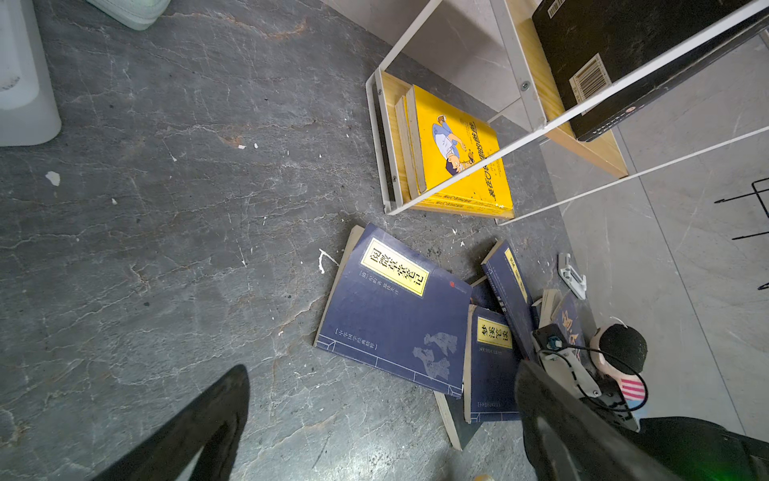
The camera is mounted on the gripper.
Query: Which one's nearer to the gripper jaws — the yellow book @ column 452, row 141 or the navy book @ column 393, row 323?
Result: navy book
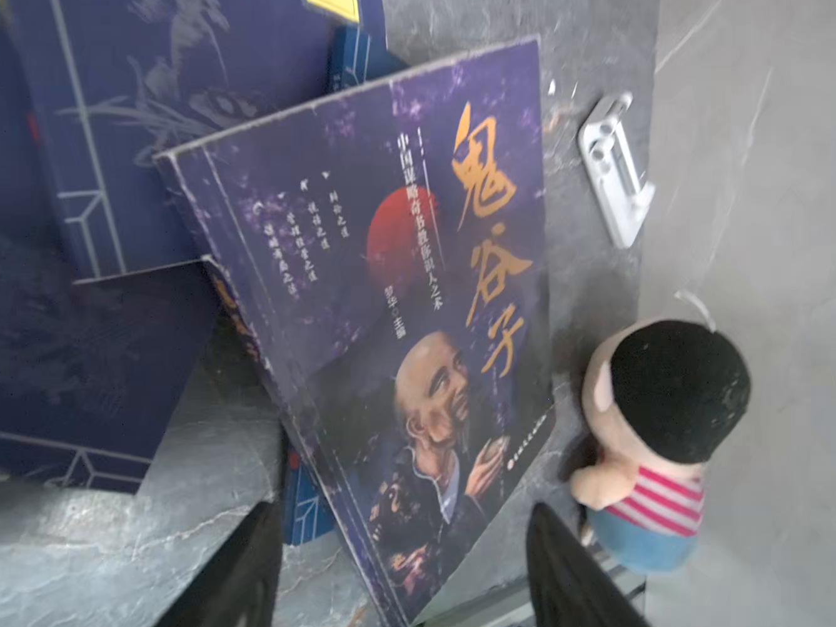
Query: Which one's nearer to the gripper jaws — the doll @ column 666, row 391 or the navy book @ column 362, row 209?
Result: navy book
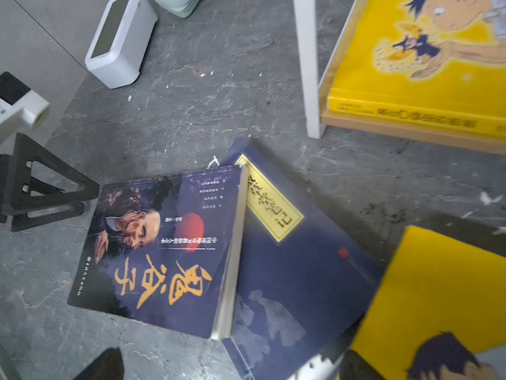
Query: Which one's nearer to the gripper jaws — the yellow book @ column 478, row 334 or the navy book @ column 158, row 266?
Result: yellow book
